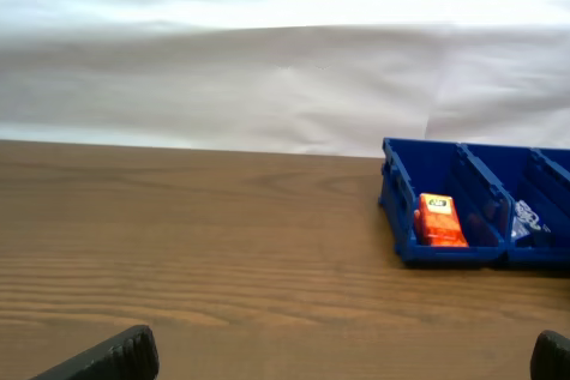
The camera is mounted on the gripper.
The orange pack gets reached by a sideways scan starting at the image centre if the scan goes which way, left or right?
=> right
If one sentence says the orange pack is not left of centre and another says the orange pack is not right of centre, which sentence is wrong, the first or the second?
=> the second
